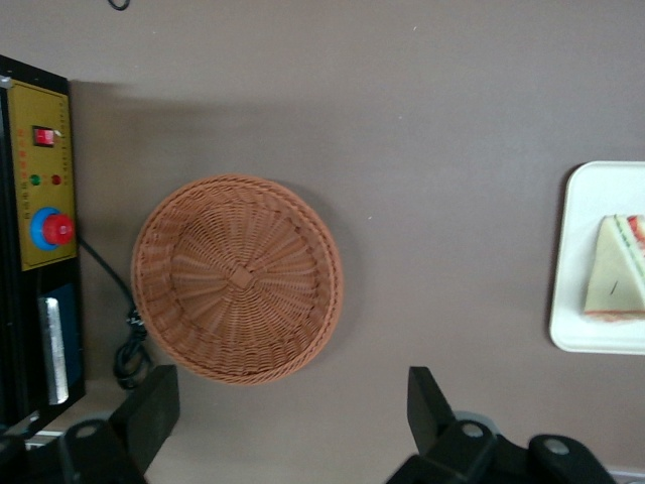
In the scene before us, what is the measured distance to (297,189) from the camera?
21.84 inches

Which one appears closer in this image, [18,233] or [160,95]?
[18,233]

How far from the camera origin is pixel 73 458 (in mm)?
95

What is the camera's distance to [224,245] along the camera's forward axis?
0.558 meters

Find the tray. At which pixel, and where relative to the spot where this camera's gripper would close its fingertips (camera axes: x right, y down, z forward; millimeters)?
[595,202], offset (377, -113, 361)

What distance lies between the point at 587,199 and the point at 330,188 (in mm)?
348

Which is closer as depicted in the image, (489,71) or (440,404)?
(440,404)

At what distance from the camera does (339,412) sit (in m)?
0.609

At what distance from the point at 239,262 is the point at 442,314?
0.998 feet

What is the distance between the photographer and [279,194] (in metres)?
0.502

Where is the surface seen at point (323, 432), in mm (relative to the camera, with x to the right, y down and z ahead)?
(-4, 293, 617)

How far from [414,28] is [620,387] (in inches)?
23.05

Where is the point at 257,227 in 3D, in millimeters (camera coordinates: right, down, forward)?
(-95, -28, 550)

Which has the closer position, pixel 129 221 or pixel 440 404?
pixel 440 404

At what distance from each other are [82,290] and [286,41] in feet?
1.584

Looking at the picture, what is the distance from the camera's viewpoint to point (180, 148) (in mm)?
558

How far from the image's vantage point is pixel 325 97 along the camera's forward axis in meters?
0.531

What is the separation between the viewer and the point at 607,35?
0.493m
